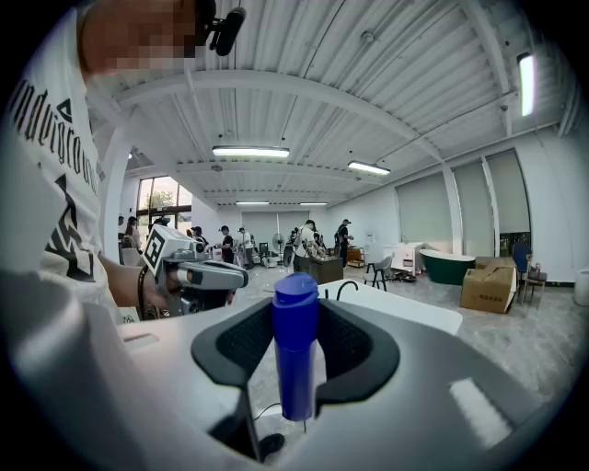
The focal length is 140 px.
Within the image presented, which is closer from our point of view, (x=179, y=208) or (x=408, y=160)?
(x=408, y=160)

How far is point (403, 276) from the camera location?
2.774 m

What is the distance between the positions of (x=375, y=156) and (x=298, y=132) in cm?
190.1

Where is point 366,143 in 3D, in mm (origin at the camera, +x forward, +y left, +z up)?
(2275, -1369, 1734)

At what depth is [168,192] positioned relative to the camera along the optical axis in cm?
562.9

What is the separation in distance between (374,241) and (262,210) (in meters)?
4.637

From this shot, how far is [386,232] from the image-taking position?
4200mm

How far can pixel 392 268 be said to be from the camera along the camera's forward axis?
352.1 cm

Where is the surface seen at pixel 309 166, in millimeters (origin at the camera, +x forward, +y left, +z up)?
(3199, -322, 1633)

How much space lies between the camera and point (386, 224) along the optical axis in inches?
164.77

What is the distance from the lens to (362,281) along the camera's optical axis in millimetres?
3279

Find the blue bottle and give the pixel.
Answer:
(295, 346)

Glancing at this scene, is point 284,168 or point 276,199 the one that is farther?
point 276,199

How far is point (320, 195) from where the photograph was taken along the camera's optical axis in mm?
5382

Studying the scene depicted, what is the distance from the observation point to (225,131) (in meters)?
1.792

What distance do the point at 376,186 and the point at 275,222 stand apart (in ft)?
13.696

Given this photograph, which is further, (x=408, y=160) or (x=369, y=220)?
(x=369, y=220)

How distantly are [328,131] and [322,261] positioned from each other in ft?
7.634
